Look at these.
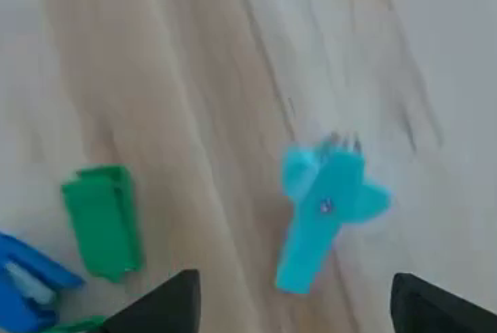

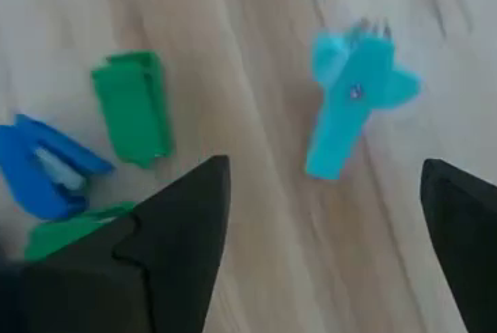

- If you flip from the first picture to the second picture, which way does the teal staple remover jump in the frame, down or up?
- Up.
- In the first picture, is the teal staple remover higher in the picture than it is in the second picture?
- No.
